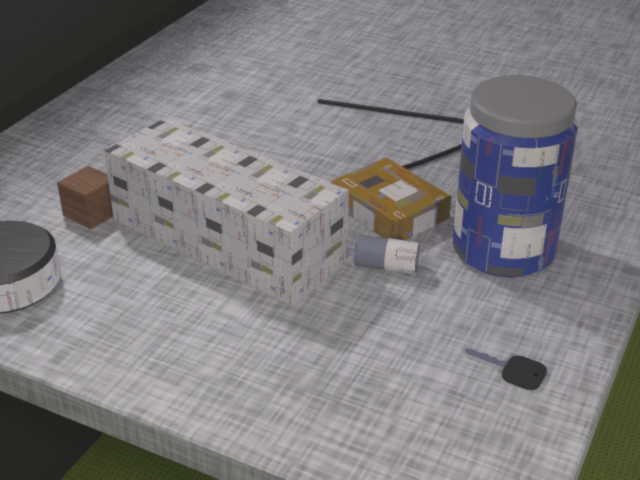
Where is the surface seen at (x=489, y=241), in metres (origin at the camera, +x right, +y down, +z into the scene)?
(0.134, 0.001, 0.780)

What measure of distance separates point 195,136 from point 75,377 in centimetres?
24.3

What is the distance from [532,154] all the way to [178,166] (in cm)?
28.2

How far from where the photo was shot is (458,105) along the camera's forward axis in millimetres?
1045

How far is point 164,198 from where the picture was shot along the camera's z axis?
806 mm

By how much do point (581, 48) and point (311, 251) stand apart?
559mm

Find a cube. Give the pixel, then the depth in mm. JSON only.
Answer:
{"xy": [86, 197], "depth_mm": 837}

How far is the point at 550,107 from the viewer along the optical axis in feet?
2.410

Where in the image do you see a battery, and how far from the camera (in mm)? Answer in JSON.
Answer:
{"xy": [386, 254], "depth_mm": 792}

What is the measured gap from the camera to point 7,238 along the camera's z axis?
0.785m

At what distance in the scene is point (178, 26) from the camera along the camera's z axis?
1.215m

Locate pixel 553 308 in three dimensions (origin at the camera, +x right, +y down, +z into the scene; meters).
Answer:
(0.181, 0.053, 0.769)

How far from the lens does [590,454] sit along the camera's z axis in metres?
1.451

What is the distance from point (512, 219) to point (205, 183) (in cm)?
24.2

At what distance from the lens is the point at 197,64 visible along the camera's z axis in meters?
1.127

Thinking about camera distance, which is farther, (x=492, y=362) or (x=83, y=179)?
(x=83, y=179)

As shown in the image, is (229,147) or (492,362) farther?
(229,147)

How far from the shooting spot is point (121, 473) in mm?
1421
